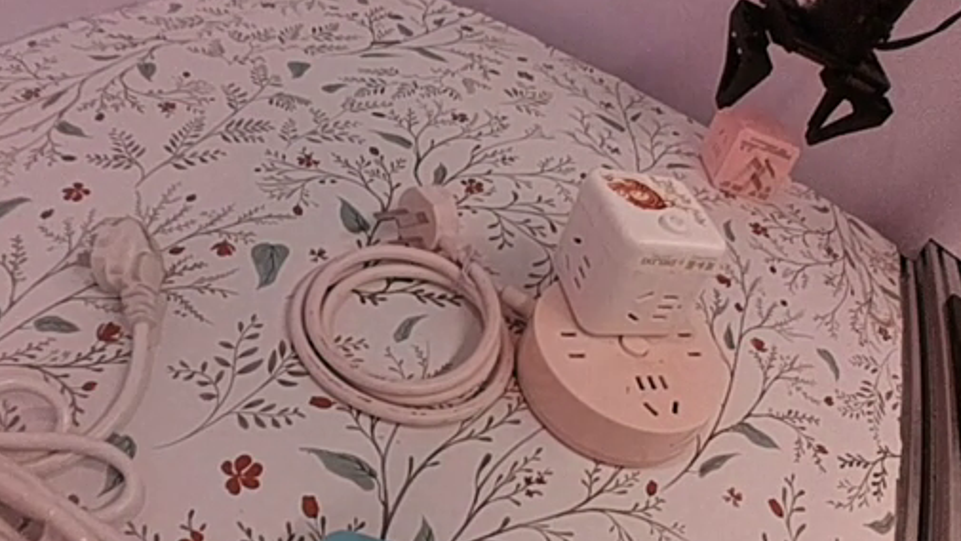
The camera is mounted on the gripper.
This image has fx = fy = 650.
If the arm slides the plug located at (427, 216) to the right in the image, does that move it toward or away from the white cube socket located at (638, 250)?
toward
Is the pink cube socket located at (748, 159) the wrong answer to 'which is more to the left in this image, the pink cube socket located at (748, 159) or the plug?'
yes
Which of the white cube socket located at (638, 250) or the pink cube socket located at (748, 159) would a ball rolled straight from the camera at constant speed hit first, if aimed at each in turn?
the white cube socket
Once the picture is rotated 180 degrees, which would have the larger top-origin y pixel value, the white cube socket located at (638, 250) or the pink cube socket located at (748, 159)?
the pink cube socket
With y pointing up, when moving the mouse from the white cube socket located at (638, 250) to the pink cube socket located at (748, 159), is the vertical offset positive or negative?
positive
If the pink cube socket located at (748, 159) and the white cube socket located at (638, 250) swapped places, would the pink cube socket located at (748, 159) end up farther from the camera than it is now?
no
